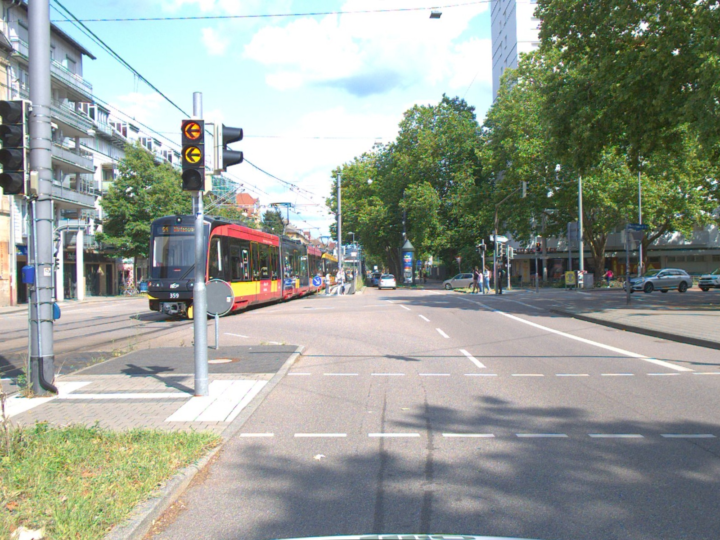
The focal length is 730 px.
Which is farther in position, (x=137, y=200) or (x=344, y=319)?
(x=137, y=200)

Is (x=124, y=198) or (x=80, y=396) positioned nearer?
(x=80, y=396)

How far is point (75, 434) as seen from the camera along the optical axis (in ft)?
21.1

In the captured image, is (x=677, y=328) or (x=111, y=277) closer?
(x=677, y=328)

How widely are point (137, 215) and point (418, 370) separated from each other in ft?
199

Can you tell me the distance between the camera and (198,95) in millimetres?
8755

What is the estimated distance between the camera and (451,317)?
2445cm

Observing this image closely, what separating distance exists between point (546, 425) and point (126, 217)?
2533 inches

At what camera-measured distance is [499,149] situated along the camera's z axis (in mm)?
61829

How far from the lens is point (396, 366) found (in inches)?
459

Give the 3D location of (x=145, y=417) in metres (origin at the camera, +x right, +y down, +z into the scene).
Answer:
(-2.21, 1.45, 7.56)

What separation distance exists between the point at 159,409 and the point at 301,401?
5.23 feet

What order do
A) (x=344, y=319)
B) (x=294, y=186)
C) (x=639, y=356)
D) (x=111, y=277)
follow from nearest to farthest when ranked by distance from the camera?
(x=639, y=356)
(x=344, y=319)
(x=294, y=186)
(x=111, y=277)

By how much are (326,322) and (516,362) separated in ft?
36.6

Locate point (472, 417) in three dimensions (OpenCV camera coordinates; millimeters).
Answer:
(1168, 1454, 7491)

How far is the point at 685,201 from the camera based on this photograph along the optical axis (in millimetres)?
60252

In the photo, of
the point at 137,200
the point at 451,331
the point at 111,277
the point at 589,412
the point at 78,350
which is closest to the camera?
the point at 589,412

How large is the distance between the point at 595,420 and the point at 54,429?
5281mm

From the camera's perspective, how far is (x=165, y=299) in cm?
2442

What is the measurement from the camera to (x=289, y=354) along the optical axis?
12737 mm

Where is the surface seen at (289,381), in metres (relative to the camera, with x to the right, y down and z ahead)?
(-0.97, 1.46, 10.04)

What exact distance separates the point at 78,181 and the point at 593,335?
50087 millimetres

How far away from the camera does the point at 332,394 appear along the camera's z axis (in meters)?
8.96
